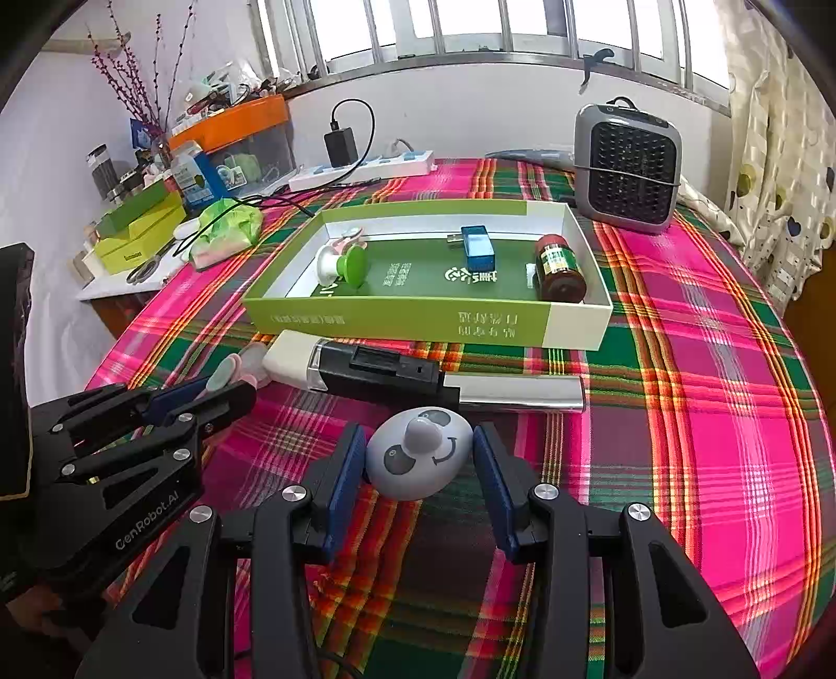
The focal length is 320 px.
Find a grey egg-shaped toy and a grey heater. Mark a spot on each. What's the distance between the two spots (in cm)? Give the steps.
Grey egg-shaped toy: pixel (419, 448), depth ≈ 11.0 cm
Grey heater: pixel (628, 152), depth ≈ 21.1 cm
Offset across the image ≈ 30.0 cm
Depth offset = 21.1 − 11.0 = 10.1 cm
Straight-line distance = √(offset across the image² + depth offset²) = √(30.0² + 10.1²) = 31.7 cm
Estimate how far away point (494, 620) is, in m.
0.092
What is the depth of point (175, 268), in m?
0.393
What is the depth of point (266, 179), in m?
0.599
